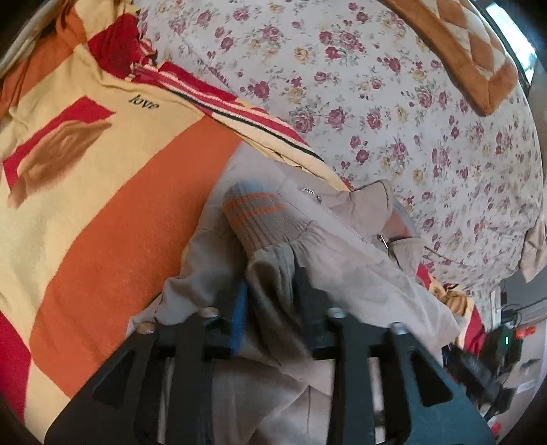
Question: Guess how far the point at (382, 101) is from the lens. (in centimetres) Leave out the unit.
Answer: 24.6

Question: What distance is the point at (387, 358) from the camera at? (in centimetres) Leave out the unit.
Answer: 5.7

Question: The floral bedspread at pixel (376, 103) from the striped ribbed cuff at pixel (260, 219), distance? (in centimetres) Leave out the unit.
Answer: 27.0

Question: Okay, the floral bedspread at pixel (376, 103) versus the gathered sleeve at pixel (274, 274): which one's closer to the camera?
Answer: gathered sleeve

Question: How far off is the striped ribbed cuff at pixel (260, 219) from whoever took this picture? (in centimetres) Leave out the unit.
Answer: 12.8

